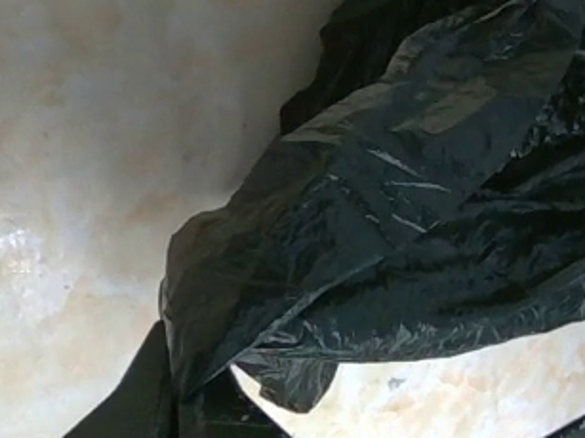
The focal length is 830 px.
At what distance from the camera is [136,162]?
0.236m

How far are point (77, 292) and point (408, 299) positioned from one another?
99 millimetres

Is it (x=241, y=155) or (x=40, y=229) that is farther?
(x=241, y=155)

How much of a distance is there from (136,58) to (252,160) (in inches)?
2.22

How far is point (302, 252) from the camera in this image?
141mm

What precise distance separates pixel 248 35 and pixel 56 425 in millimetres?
133

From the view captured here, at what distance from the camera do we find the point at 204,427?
95 millimetres

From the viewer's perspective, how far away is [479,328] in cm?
20.8

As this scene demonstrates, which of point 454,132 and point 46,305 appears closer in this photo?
point 454,132

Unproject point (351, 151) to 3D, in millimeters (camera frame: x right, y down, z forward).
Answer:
(10, -12, 154)

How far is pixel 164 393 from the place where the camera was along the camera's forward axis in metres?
0.106

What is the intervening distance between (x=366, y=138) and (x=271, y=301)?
0.041 m

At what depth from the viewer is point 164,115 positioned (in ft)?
0.783

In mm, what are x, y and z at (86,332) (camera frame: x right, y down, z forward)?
(-62, 34, 241)

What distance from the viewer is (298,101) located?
10.44 inches

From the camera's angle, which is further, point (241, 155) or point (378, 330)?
point (241, 155)

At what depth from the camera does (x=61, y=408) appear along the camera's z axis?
24.2cm

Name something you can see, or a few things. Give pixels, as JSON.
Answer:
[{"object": "film", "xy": [484, 145]}]
